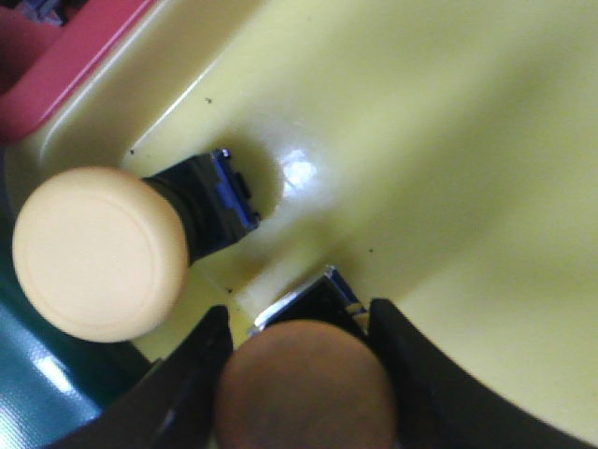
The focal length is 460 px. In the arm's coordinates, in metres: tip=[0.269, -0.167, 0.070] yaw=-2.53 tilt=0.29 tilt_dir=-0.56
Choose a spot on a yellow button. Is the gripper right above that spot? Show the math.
Yellow button: pixel (100, 256)
Where the gripper would land: (308, 340)
Offset right in the image ≈ -0.040 m
Offset up in the image ≈ 0.026 m
Image right, in the arm's axes = (cos(yaw), sin(yaw)) = (cos(-2.53), sin(-2.53)) = (-0.819, -0.574)
Image up, in the arm's axes = (-sin(yaw), cos(yaw)) = (0.574, -0.819)
Move = offset right × image right + offset up × image up = -0.040 × (-0.819, -0.574) + 0.026 × (0.574, -0.819) = (0.048, 0.002) m
Target = tip + move = (0.269, -0.167) + (0.048, 0.002) = (0.317, -0.165) m
Distance to move = √(0.048² + 0.002²) = 0.048 m
Lined up (within 0.02 m)? 0.048 ≥ 0.02, so no
